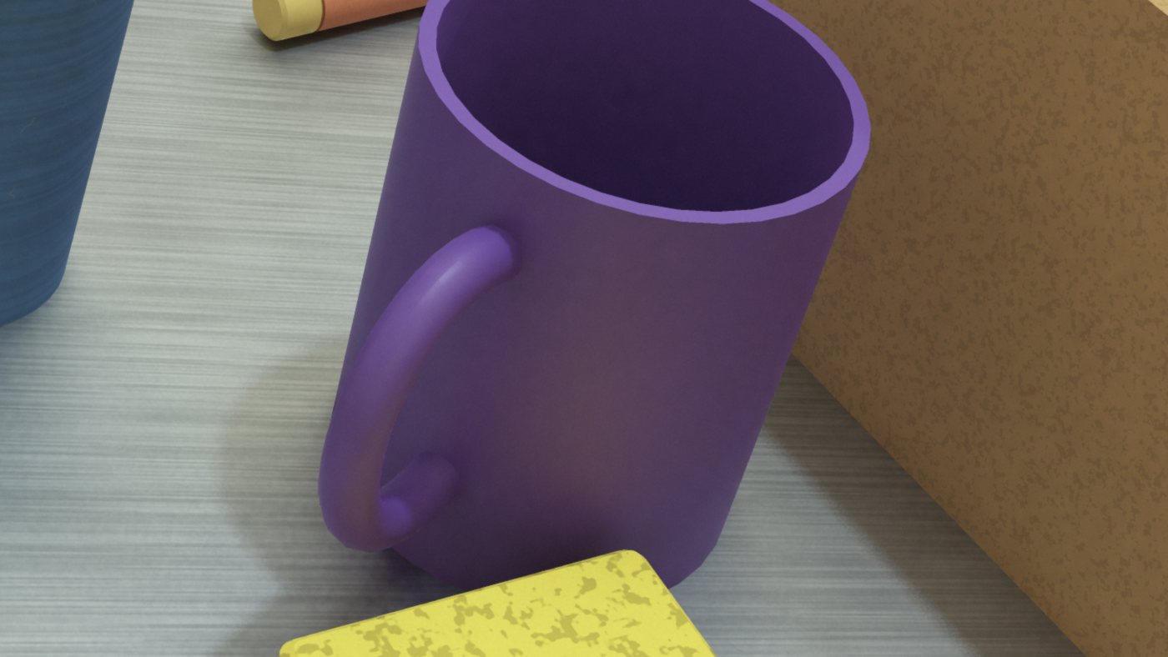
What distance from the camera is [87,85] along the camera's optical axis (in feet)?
1.384

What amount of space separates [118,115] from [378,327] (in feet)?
0.548

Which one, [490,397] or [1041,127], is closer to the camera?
[490,397]

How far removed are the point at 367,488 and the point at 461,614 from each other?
0.098ft

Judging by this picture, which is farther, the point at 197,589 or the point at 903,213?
the point at 903,213

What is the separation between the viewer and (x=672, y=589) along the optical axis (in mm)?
442

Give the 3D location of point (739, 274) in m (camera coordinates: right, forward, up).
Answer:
(0.025, 0.385, 0.009)

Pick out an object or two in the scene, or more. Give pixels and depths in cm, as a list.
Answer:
- mug (581,287): 38.2 cm

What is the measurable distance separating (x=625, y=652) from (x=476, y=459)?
1.72 inches

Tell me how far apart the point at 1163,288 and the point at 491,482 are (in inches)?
4.86

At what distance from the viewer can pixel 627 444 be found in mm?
405

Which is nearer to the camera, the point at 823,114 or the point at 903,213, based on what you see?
the point at 823,114

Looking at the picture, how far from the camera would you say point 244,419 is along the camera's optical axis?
45.0cm

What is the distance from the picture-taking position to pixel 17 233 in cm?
43.7

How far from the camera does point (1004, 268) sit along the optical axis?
447mm

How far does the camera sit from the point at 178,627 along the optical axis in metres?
0.407

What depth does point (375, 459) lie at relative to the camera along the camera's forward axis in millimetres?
373

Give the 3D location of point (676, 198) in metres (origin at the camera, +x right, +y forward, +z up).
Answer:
(0.018, 0.459, 0.025)
